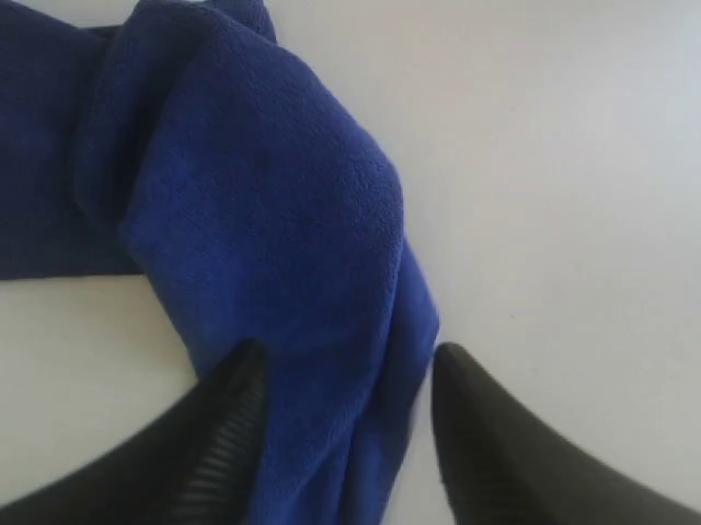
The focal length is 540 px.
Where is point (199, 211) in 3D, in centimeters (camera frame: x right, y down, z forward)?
(-5.1, -0.9, 18.5)

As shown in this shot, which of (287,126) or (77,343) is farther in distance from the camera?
(77,343)

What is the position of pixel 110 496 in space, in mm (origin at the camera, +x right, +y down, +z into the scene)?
(-27, 30, 62)

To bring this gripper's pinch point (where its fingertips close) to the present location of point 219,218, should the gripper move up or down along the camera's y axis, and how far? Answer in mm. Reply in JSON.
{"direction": "up", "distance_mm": 39}

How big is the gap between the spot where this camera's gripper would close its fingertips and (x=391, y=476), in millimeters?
142

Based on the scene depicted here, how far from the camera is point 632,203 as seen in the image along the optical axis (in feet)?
0.914

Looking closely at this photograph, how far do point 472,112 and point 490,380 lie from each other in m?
0.197

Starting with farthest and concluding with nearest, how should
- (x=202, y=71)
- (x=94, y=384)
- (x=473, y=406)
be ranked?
(x=94, y=384), (x=202, y=71), (x=473, y=406)

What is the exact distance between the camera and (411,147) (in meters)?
0.263

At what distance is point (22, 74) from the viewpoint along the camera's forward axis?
8.61 inches

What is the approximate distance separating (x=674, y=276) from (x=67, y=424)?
0.964ft

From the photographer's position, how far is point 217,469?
0.079 meters

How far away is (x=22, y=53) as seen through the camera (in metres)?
0.222

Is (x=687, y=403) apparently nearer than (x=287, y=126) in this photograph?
No

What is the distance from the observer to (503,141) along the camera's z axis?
27.1cm

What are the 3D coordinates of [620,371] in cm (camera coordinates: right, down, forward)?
(13.4, 6.6, 26.9)

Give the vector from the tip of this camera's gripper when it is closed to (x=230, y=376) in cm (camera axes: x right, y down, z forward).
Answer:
(-2.1, -0.7, -2.4)

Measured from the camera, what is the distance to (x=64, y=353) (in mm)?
229

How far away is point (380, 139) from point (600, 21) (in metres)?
0.137

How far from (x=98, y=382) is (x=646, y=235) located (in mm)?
270

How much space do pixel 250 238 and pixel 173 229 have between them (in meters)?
0.026

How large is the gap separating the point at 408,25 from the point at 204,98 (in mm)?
130

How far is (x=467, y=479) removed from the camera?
3.61 inches

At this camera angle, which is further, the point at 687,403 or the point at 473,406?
the point at 687,403

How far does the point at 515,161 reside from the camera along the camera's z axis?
27.1cm

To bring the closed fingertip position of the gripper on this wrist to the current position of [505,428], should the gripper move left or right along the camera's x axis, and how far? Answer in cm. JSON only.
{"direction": "right", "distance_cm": 2.4}

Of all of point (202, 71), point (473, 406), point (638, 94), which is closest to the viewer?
point (473, 406)
